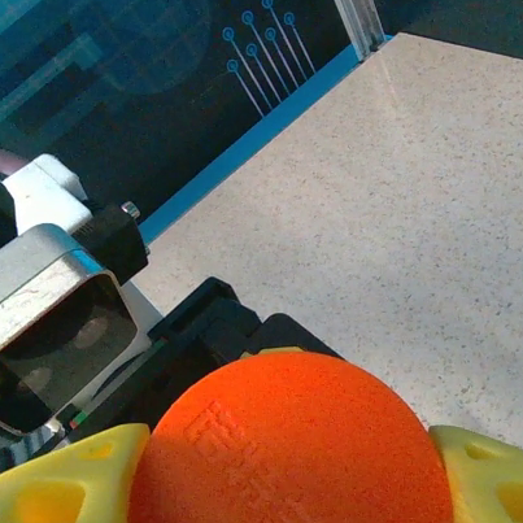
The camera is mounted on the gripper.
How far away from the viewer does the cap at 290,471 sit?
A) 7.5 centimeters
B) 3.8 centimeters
A
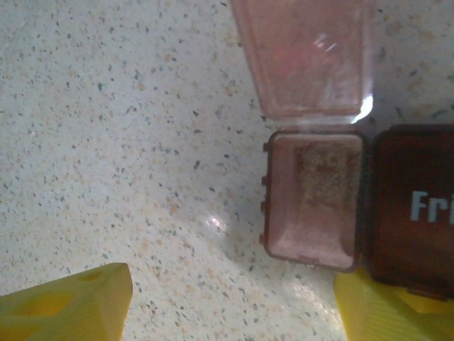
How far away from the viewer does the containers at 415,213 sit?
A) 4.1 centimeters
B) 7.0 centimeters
B
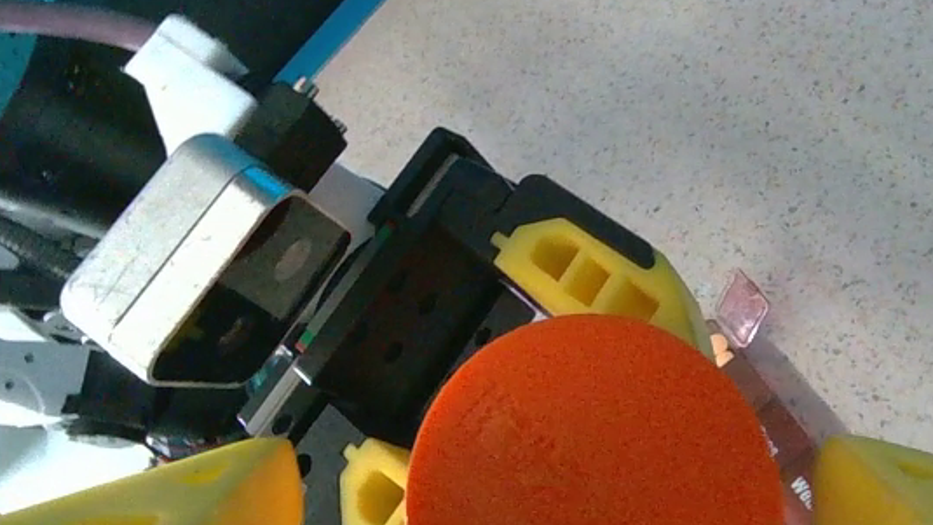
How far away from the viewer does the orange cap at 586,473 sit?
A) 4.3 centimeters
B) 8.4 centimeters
B
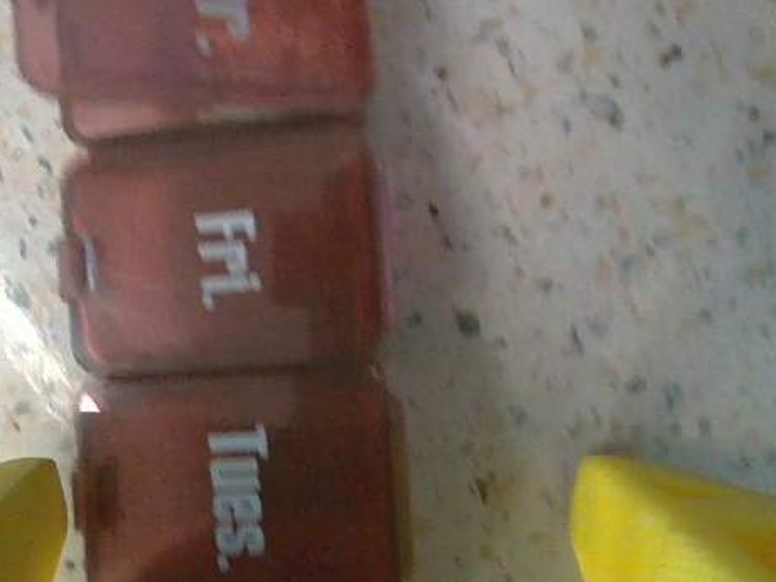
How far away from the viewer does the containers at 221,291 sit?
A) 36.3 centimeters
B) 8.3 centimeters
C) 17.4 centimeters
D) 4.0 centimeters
B
